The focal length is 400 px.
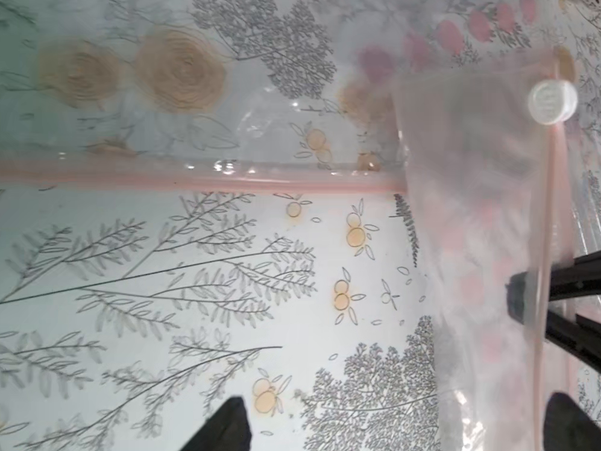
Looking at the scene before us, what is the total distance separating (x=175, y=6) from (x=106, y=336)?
5.92 inches

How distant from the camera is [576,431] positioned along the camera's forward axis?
0.075m

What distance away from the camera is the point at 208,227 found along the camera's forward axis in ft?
0.722

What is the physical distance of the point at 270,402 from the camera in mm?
227

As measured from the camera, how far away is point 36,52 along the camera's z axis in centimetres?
19.7

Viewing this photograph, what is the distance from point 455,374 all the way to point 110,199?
8.98 inches

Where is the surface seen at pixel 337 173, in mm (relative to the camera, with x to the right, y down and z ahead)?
(24, -30, 248)

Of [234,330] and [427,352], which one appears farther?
[427,352]

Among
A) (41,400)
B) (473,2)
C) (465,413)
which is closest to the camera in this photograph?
(41,400)

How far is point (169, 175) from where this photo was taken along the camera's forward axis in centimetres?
21.4

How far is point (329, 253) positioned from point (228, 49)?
120mm

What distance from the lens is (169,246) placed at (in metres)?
0.213

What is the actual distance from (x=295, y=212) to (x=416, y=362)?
0.121 m

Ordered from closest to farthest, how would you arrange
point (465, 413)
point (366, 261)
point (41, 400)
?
point (41, 400), point (366, 261), point (465, 413)

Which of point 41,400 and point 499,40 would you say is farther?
point 499,40

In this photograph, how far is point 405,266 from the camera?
263 millimetres

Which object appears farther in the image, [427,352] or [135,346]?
[427,352]

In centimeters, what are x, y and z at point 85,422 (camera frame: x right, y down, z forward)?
(-8.4, 7.4, 19.9)

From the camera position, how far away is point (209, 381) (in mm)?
217

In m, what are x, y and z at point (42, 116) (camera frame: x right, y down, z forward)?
(-0.105, -0.045, 0.197)

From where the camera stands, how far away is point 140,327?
207 millimetres

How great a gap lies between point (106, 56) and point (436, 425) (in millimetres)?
271

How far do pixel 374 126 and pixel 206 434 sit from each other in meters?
0.208
